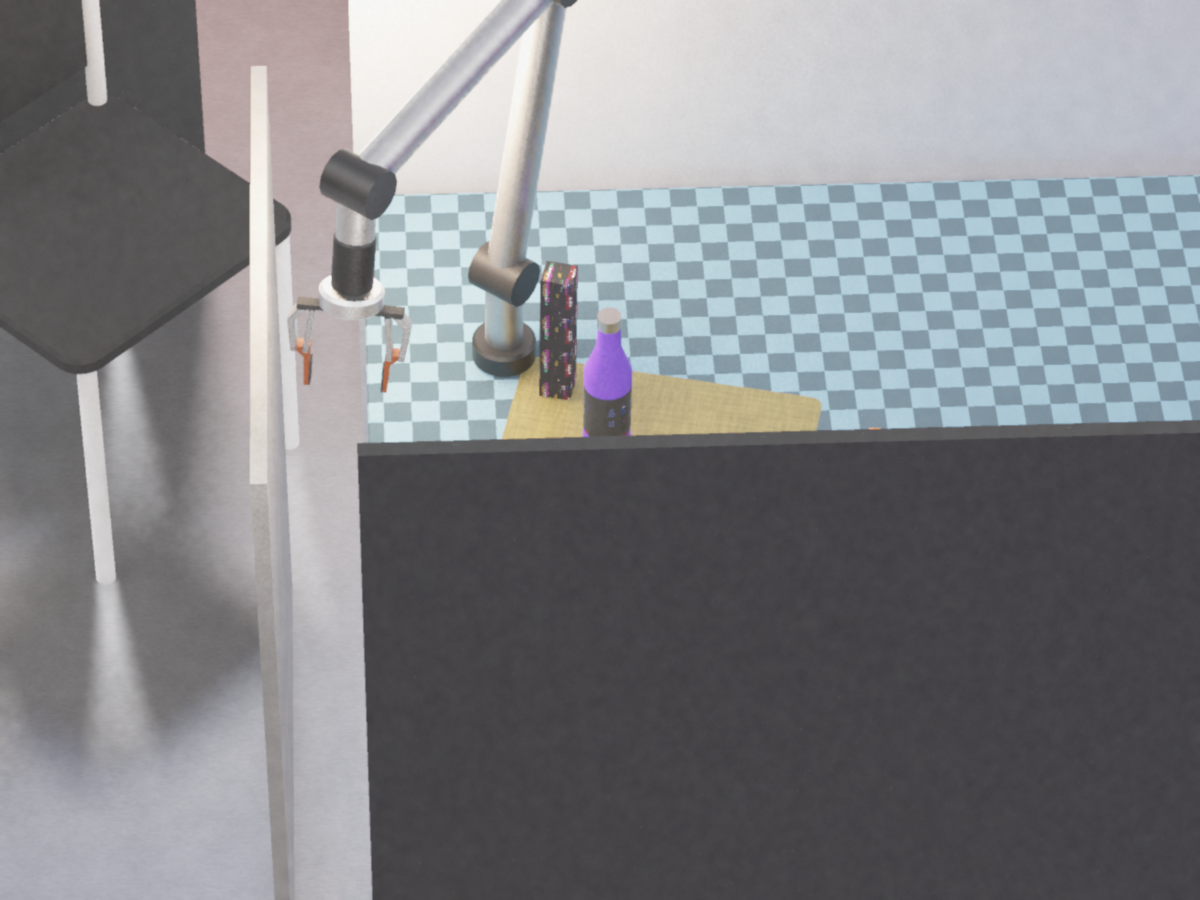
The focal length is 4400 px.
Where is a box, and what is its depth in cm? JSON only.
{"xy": [558, 330], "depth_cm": 555.3}
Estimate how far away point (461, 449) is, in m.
4.818
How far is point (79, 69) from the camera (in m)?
6.441
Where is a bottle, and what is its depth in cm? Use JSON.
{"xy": [607, 381], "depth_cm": 545.9}
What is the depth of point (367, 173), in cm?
517.6
